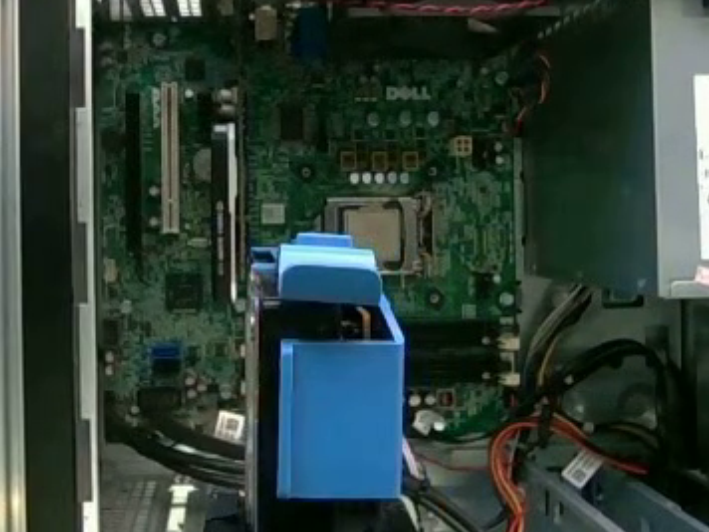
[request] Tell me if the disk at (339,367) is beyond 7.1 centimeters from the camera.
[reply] Yes
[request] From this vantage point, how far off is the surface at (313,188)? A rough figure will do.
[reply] 46 centimeters
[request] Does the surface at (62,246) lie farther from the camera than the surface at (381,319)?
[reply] Yes
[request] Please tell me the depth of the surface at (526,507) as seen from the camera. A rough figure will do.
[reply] 46 centimeters
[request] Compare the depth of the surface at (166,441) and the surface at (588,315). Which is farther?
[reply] The surface at (588,315)
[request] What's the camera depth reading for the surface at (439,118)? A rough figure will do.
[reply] 47 centimeters
